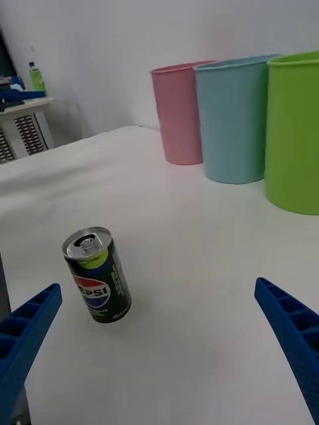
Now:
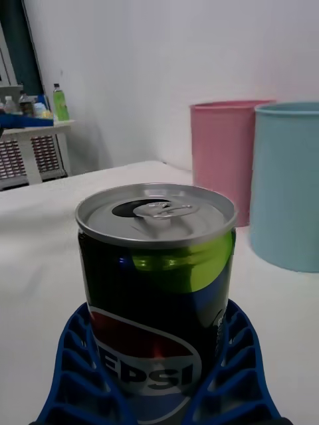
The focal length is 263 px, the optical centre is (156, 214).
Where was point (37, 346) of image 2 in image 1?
[60, 242]
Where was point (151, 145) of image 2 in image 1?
[128, 111]
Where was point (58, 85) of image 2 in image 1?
[33, 64]
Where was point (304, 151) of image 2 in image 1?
[224, 95]
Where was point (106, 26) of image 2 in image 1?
out of view
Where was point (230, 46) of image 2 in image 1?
[180, 17]
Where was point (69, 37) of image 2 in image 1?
[36, 11]
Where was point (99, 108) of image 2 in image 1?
[76, 82]
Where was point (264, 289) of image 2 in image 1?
[210, 196]
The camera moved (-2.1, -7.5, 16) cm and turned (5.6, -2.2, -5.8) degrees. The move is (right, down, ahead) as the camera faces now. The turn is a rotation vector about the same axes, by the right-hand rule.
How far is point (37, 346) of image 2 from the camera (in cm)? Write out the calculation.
Same point in image 1: (60, 242)
Lens distortion: small
Without the rotation = (60, 242) rotated by (-5.6, 2.2, 5.8) degrees = (66, 258)
Shift in y = 258 - 346 = -88 px
Pixels from centre = 258 - 214 = 44 px
Depth = (focal length × move down - pixels from centre × move ahead) / shift = (263 × (-7.5) - 44 × 16) / (-88) = (-1972.5 - 704) / (-88) = -2676.5 / (-88) = 30.4 cm
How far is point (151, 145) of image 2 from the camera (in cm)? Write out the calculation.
Same point in image 1: (128, 111)
Lens distortion: small
Without the rotation = (128, 111) rotated by (-5.6, 2.2, 5.8) degrees = (148, 138)
Shift in y = 138 - 145 = -7 px, too small to triangulate
Depth ≈ 102.9 cm
